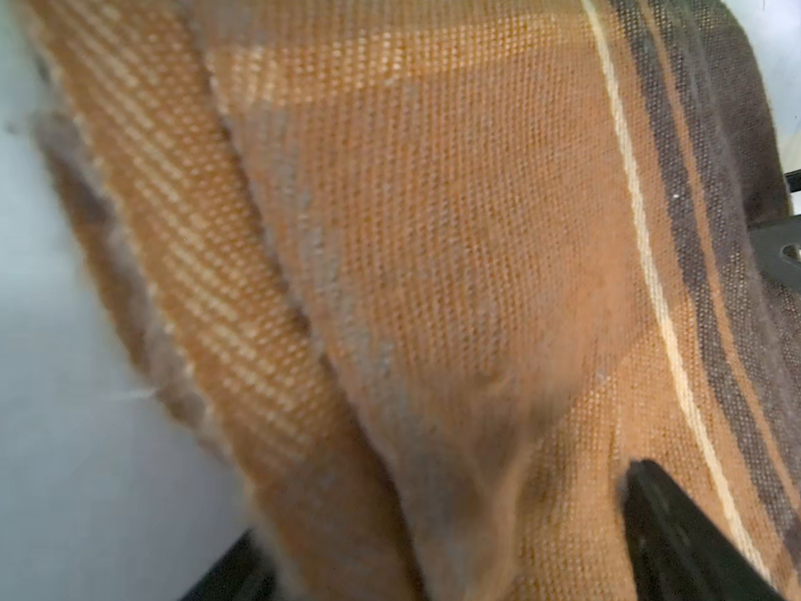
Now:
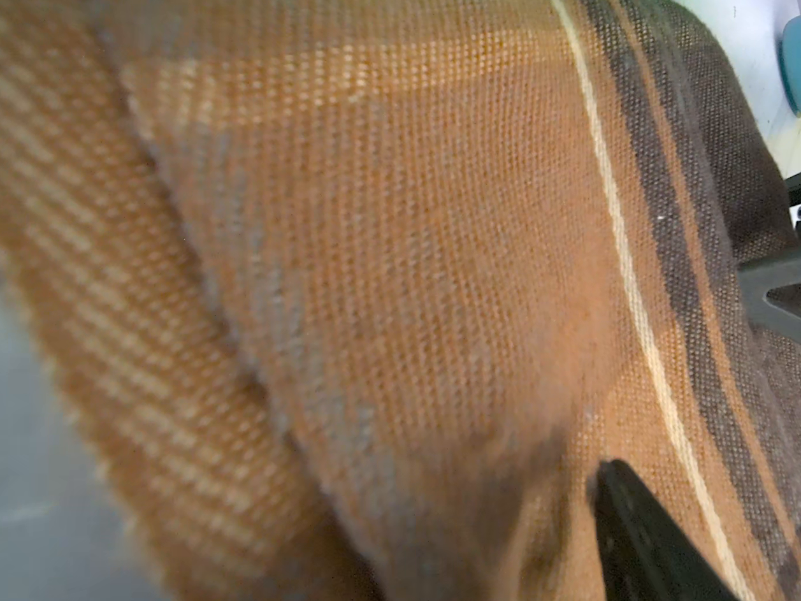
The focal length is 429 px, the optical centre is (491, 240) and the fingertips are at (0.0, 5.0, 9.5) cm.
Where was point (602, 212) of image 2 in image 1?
[622, 188]
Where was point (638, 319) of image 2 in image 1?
[653, 292]
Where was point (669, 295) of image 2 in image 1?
[682, 270]
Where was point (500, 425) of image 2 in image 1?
[503, 370]
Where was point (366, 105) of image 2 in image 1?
[400, 87]
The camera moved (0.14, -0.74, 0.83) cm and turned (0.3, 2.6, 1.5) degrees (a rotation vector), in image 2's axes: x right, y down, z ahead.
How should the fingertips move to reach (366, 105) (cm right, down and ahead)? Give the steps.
Same point in image 1: (400, 87)
Lens distortion: small, but non-square pixels can throw off triangulation
Estimated depth ≈ 8.4 cm
Right of the camera ≈ -2.5 cm
Down from the camera ≈ -2.5 cm
Offset = (right, down, depth) - fingertips = (-2.5, -2.5, 8.4) - (0.0, 5.0, 9.5) = (-2.5, -7.5, -1.1) cm
Between the fingers? no
